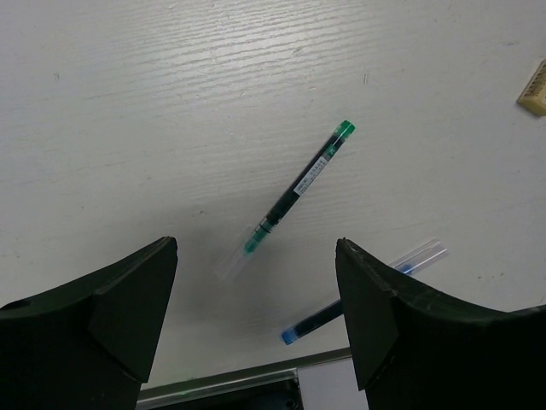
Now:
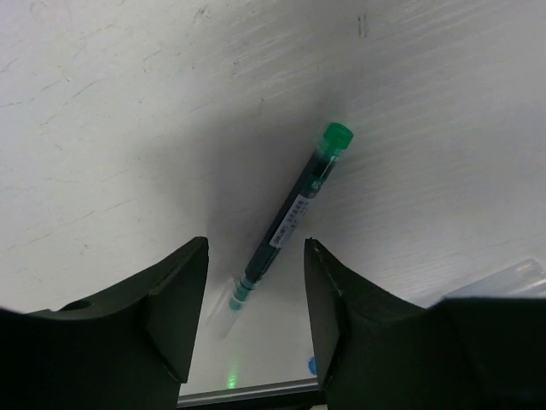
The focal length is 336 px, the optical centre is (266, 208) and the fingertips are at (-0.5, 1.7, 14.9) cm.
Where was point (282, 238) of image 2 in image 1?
[303, 187]
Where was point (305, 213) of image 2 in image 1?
[321, 170]
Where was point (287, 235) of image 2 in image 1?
[307, 185]
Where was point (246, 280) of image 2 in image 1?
[267, 223]
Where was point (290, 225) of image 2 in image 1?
[310, 178]
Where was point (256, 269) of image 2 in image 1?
[277, 212]
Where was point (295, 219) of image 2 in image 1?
[314, 174]
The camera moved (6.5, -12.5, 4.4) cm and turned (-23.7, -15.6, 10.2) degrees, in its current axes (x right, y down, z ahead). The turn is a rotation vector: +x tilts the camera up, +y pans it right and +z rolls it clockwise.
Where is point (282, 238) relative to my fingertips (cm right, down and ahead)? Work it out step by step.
In image 1: (303, 187)
Lens distortion: small
Corrected for the turn = (303, 187) rotated by (23.7, 15.6, -10.2) degrees = (394, 9)
Shift in y = 9 - 238 = -229 px
Pixels from centre = 9 - 208 = -199 px
Depth = (focal length × move down - pixels from centre × move ahead) / shift = (336 × (-12.5) - (-199) × 4.4) / (-229) = (-4200 - (-875.6)) / (-229) = -3324.4 / (-229) = 14.5 cm
Right of the camera = (x - centre x) × depth / focal length = (282 - 266) × 14.5 / 336 = 0.7 cm
Down from the camera = (y - centre y) × depth / focal length = (238 - 208) × 14.5 / 336 = 1.3 cm
Offset = (right, down, depth) - fingertips = (0.7, 1.3, 14.5) - (-0.5, 1.7, 14.9) = (1.2, -0.4, -0.4) cm
Between the fingers? yes
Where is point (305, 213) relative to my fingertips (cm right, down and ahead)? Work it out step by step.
In image 1: (321, 170)
Lens distortion: small
Corrected for the turn = (321, 170) rotated by (23.7, 15.6, -10.2) degrees = (416, -21)
Shift in y = -21 - 213 = -234 px
Pixels from centre = -21 - 208 = -229 px
Depth = (focal length × move down - pixels from centre × move ahead) / shift = (336 × (-12.5) - (-229) × 4.4) / (-234) = (-4200 - (-1007.6)) / (-234) = -3192.4 / (-234) = 13.6 cm
Right of the camera = (x - centre x) × depth / focal length = (305 - 266) × 13.6 / 336 = 1.6 cm
Down from the camera = (y - centre y) × depth / focal length = (213 - 208) × 13.6 / 336 = 0.2 cm
Offset = (right, down, depth) - fingertips = (1.6, 0.2, 13.6) - (-0.5, 1.7, 14.9) = (2.1, -1.5, -1.3) cm
Between the fingers? no
